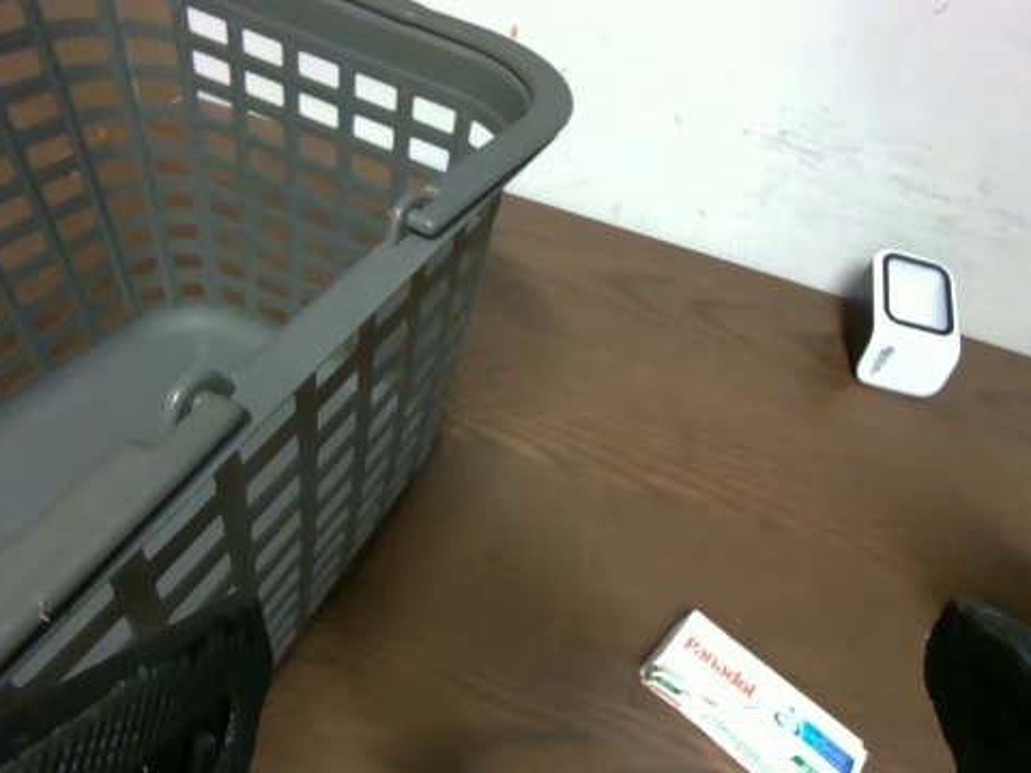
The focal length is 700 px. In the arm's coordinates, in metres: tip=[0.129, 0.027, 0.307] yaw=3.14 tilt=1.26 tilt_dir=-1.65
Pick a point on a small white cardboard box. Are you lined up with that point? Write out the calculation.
Small white cardboard box: at (772, 728)
Going straight down, the gripper lands: below the image
Error right in the image ≈ 0.176 m
Error up in the image ≈ 0.100 m
Image right, in the arm's axes = (cos(yaw), sin(yaw)) = (cos(3.14), sin(3.14)) = (-1.000, 0.002)
Image up, in the arm's axes = (-sin(yaw), cos(yaw)) = (-0.002, -1.000)
Move = error right × image right + error up × image up = 0.176 × (-1.000, 0.002) + 0.100 × (-0.002, -1.000) = (-0.176, -0.100) m
Goal = tip + move = (0.129, 0.027) + (-0.176, -0.100) = (-0.047, -0.073) m
Length of the move = √((-0.176)² + (-0.100)²) = 0.202 m
Lined up (within 0.02 m)? 0.202 ≥ 0.02, so no
